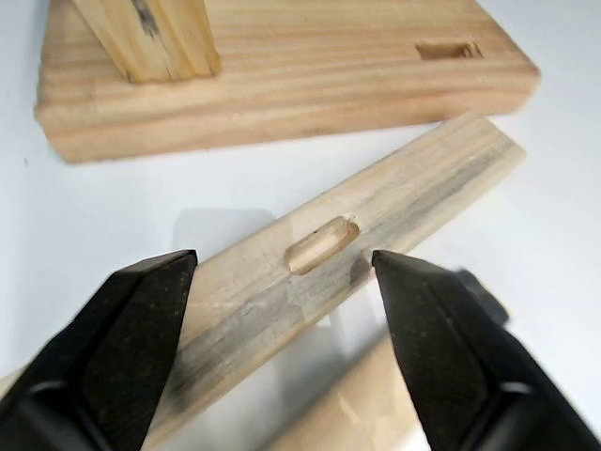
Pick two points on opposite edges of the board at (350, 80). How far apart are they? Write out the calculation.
Actual size: about 26.4 cm
Edge pixels: (39, 80), (537, 80)
Size in the image = 537 - 39 = 498 px
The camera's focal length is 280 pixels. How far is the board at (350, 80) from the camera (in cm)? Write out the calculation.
Depth = focal length * actual size / size in the image = 280 * 26.4 / 498 = 14.8 cm
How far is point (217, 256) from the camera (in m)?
0.104
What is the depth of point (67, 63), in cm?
13.5
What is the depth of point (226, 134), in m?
0.146
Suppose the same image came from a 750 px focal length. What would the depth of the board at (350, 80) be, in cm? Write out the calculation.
Depth = focal length * actual size / size in the image = 750 * 26.4 / 498 = 39.8 cm
